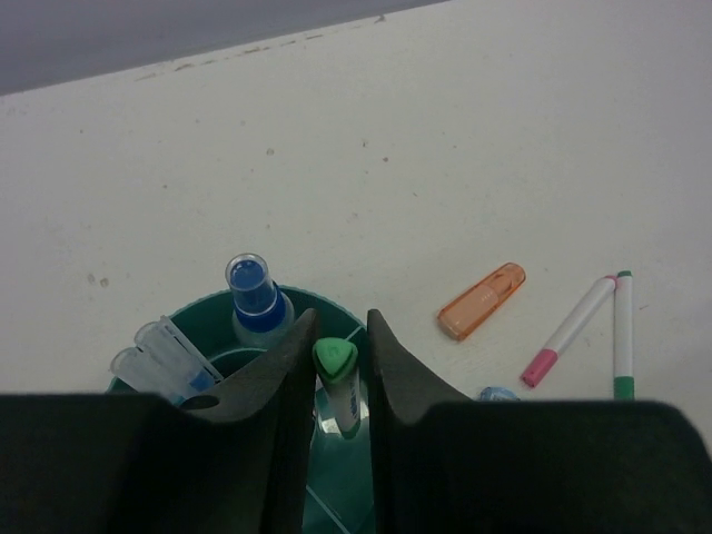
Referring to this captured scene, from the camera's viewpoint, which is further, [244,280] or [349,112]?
[349,112]

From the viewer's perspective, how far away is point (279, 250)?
14.06 inches

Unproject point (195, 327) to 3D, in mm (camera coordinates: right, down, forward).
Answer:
(-92, 31, 237)

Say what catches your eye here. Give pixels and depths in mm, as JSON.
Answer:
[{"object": "green cap", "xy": [334, 358], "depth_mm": 117}]

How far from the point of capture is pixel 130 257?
346 millimetres

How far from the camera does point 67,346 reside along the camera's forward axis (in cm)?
31.1

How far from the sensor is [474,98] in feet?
1.493

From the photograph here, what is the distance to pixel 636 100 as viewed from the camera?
468mm

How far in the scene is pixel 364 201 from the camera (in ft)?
1.262

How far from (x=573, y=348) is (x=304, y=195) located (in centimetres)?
25.4

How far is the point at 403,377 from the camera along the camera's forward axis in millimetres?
90

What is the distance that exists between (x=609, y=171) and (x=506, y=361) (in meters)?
0.230

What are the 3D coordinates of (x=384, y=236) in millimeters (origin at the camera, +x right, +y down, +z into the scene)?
(18, -29, 369)

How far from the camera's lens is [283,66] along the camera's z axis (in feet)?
1.515

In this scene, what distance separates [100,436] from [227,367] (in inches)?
6.73

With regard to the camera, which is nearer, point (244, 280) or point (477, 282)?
point (244, 280)

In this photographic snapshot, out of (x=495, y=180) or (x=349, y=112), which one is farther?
(x=349, y=112)

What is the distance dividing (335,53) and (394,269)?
273 millimetres
